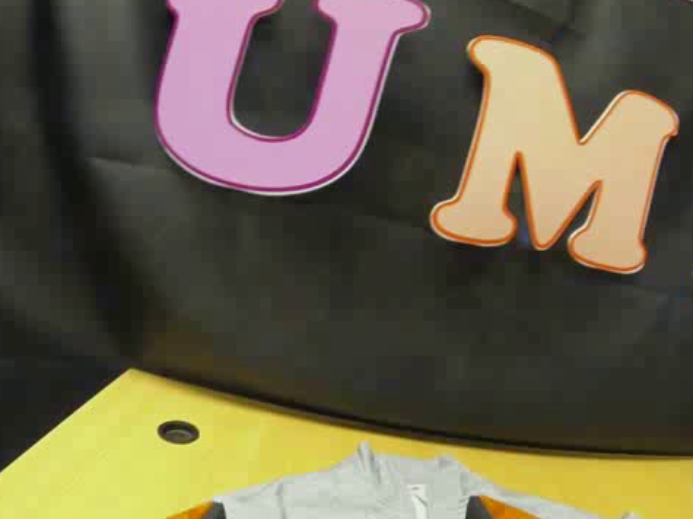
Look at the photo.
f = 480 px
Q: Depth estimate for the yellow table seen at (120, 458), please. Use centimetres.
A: 41.4 centimetres.
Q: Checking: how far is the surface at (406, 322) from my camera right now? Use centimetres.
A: 57.6 centimetres.
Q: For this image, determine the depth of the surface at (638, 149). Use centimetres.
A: 53.6 centimetres.
